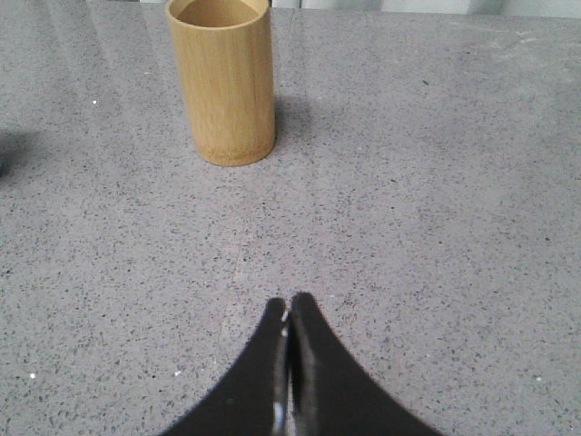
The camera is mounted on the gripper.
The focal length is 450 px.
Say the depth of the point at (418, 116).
18.3 inches
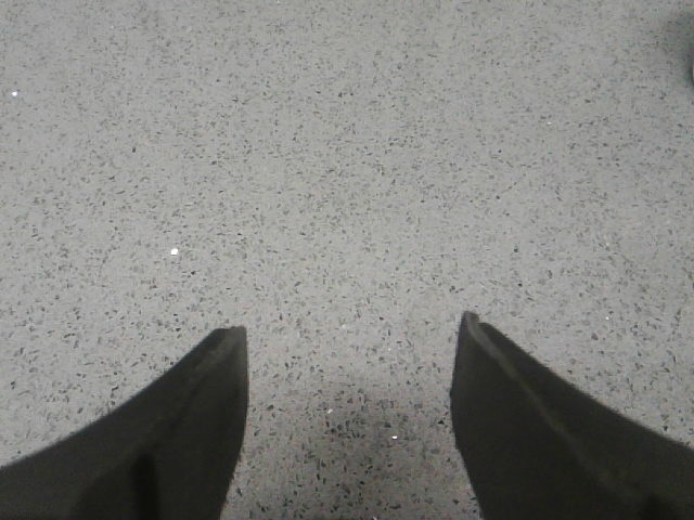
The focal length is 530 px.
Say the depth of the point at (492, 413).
3.8 inches
